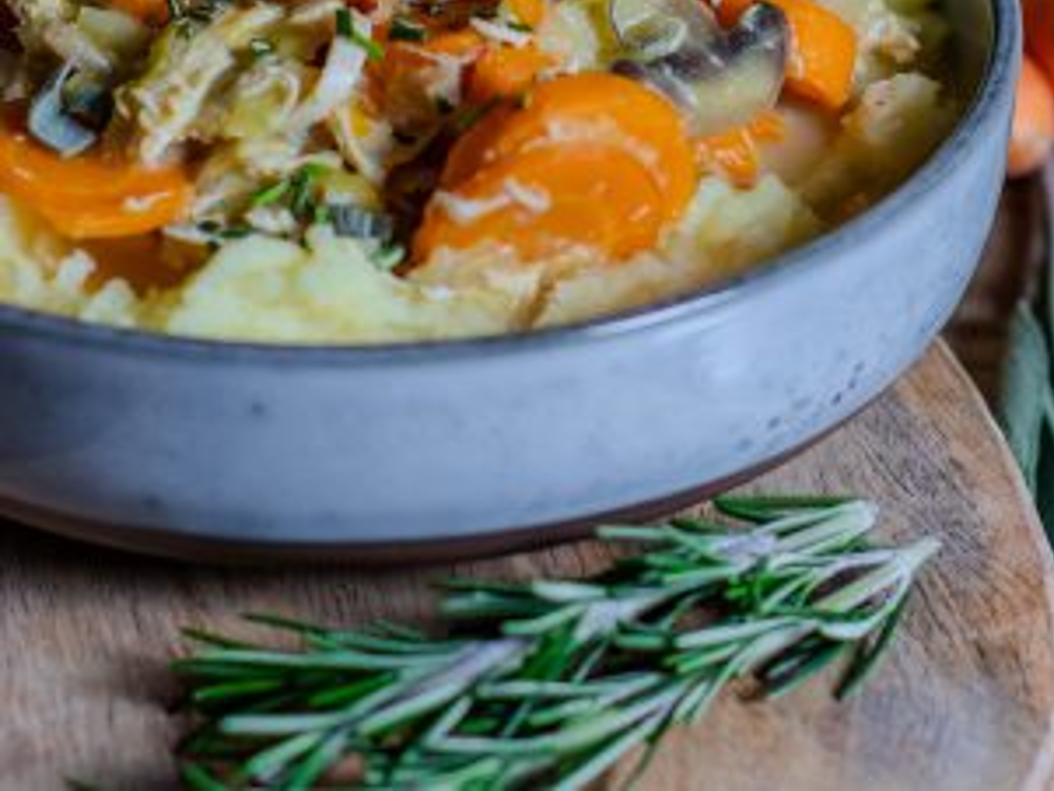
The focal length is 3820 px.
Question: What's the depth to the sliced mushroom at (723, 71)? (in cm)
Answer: I'd say 52.2 cm.

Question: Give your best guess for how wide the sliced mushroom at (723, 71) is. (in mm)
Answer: Just about 19 mm.

